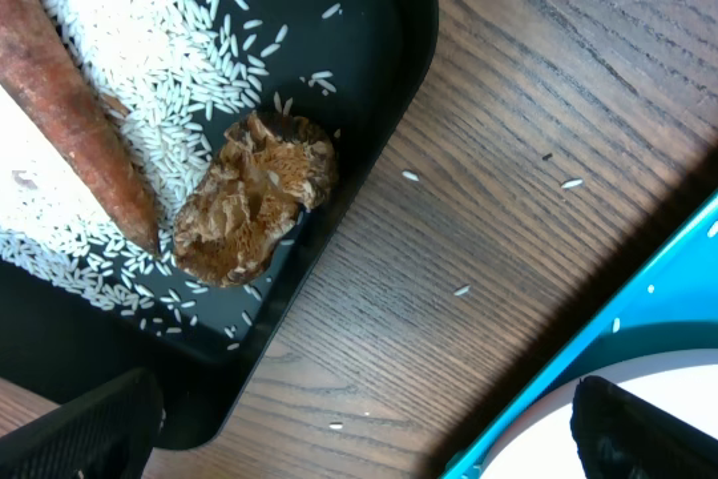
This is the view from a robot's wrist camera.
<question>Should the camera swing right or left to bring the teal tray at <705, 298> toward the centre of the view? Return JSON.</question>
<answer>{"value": "right"}</answer>
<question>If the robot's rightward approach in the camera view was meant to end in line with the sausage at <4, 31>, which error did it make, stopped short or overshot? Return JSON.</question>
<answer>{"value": "overshot"}</answer>
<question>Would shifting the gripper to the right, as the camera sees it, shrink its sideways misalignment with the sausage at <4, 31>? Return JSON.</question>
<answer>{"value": "no"}</answer>
